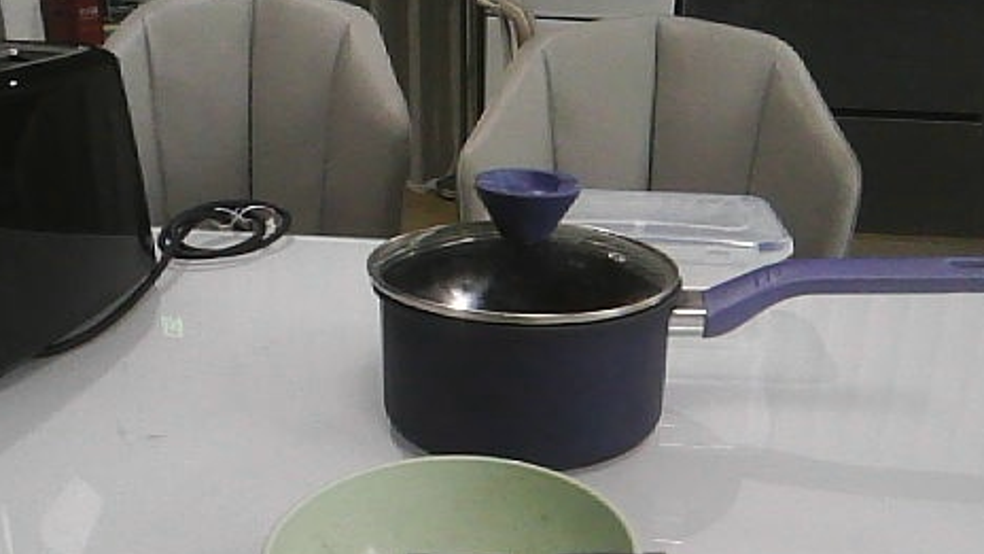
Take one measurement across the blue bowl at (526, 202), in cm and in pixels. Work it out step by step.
Actual size ≈ 4.6 cm
Edges: (484, 205), (571, 205)
Size in the image = 571 - 484 = 87 px
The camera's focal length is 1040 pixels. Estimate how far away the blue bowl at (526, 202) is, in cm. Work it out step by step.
Distance from the camera = focal length × actual size / size in the image = 1040 × 4.6 / 87 = 55.0 cm
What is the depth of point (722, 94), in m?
1.31
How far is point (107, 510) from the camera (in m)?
0.51
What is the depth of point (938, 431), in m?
0.61
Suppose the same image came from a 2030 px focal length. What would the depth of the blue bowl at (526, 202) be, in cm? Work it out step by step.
Distance from the camera = focal length × actual size / size in the image = 2030 × 4.6 / 87 = 107.3 cm
